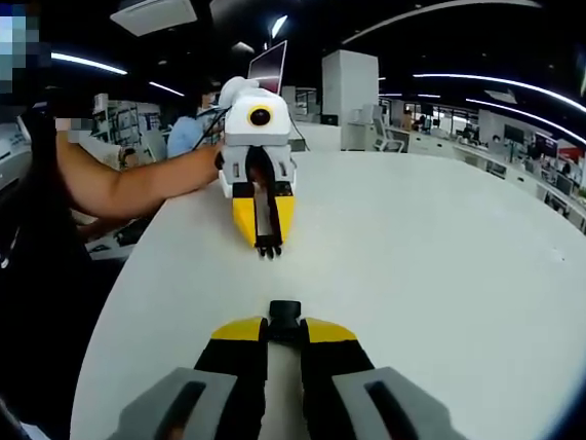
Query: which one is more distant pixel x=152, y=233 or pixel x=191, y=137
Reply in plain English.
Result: Pixel x=191, y=137, I'd say.
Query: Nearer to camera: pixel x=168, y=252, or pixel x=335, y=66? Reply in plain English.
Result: It's pixel x=168, y=252.
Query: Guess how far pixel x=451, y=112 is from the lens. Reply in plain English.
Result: Close to 12.2 ft.
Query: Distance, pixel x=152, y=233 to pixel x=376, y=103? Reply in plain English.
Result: Straight line: 17.4 ft.
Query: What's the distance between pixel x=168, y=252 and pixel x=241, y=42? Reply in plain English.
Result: Estimated: 6.1 ft.
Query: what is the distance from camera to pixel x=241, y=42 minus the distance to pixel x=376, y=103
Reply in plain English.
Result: I'd say -9.8 ft.
